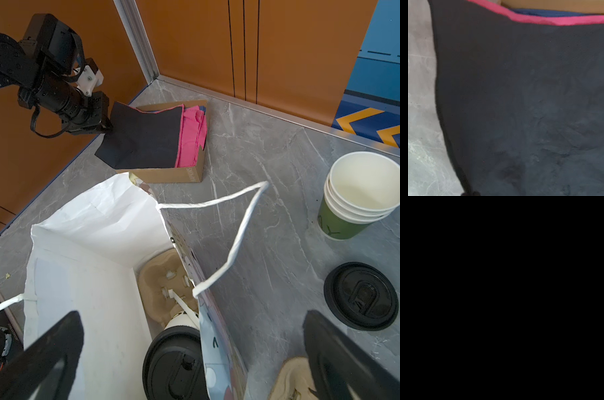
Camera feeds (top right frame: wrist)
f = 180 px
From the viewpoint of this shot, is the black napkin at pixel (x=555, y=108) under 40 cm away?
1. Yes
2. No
1
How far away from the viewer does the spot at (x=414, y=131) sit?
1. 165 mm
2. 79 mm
1
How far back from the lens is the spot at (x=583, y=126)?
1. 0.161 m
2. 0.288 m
1
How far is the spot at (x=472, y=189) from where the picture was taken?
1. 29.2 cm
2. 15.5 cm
2
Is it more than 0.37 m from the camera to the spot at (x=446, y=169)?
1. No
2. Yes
1
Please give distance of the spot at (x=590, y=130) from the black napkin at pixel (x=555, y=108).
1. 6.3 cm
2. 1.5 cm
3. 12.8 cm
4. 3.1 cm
4
